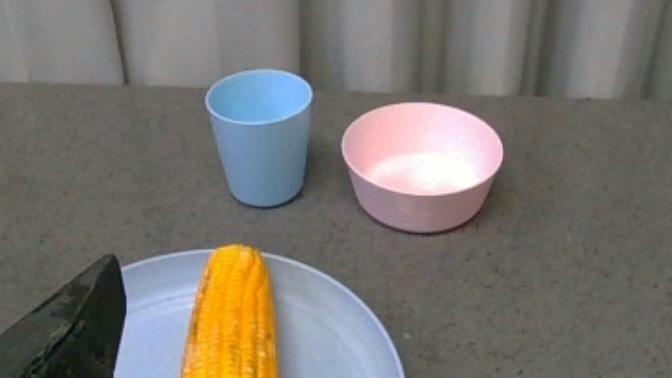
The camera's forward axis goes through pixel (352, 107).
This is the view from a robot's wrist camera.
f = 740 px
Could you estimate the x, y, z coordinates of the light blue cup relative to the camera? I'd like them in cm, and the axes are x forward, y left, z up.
(52.2, 6.5, -2.6)
